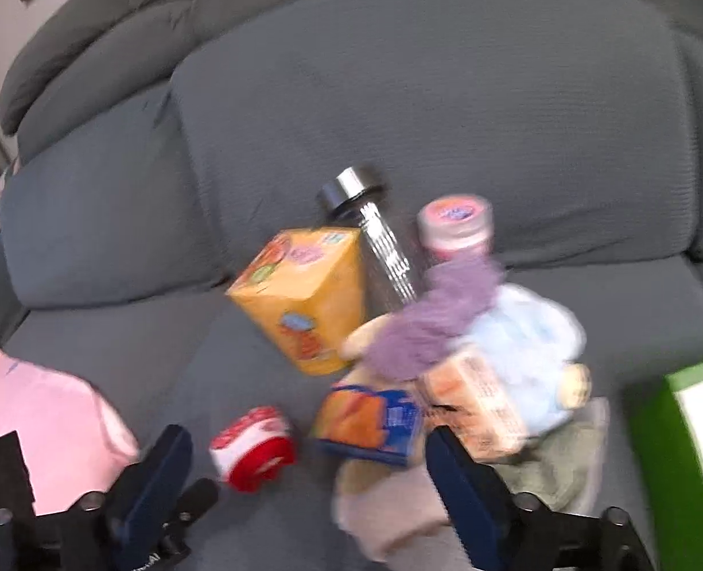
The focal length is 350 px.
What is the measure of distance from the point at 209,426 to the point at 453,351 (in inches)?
10.65

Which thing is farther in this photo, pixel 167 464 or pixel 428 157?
pixel 428 157

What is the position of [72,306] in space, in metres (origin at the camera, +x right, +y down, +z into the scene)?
(-0.573, 0.024, 0.567)

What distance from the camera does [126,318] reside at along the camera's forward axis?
0.533 m

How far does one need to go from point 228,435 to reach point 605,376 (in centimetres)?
34.0

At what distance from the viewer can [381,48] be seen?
31.5 cm

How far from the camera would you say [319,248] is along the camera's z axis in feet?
1.092

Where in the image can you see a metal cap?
[352,188]

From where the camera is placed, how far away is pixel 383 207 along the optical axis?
0.342 metres

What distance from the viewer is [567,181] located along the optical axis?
0.308 metres

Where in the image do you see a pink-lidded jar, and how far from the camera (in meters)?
(455, 223), 0.324 meters

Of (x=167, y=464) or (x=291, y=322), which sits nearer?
(x=167, y=464)

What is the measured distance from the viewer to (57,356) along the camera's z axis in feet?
1.676

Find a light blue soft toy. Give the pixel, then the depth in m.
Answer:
[536,344], 0.206 m

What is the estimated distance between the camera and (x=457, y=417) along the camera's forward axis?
20.8 centimetres

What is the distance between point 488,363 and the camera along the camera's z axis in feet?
0.713

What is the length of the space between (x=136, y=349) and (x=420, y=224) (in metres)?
0.442

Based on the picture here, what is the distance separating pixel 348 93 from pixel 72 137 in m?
0.600

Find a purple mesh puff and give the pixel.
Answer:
[432,315]

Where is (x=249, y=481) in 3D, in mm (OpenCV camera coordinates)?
(-78, 154, 241)

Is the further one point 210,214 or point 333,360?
point 210,214
